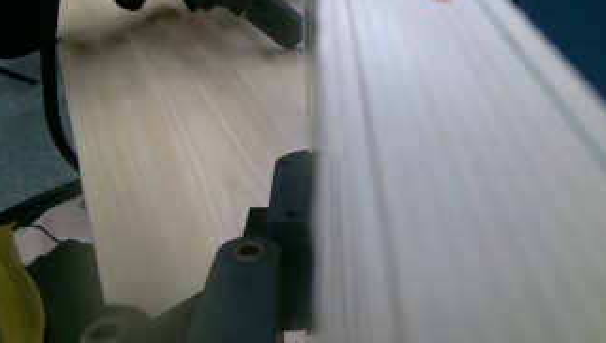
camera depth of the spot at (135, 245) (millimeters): 194
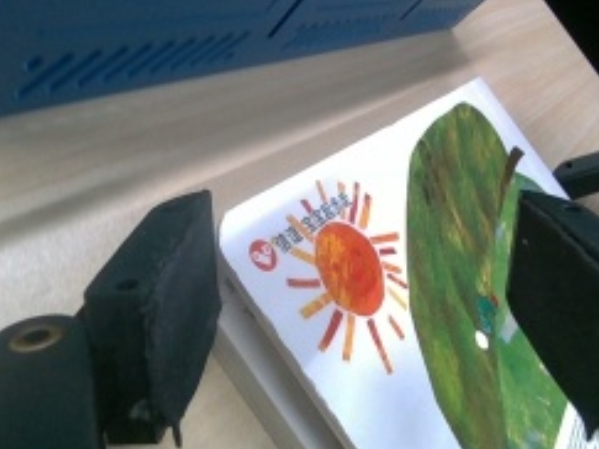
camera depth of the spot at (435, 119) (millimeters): 194
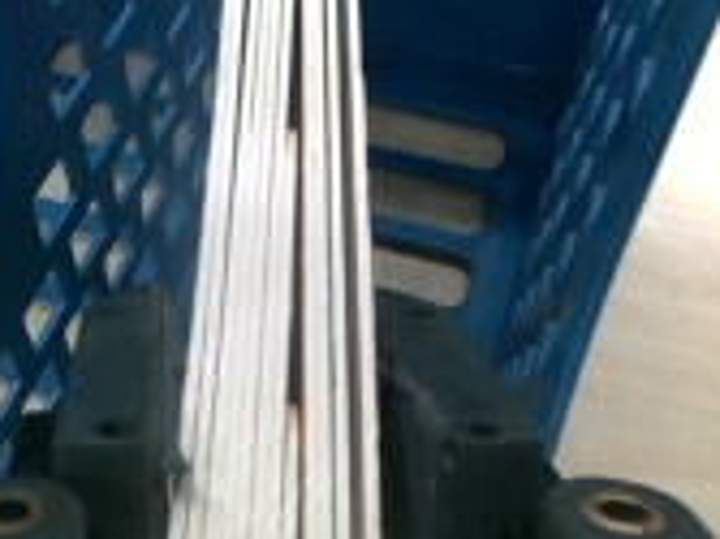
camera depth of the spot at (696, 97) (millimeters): 305
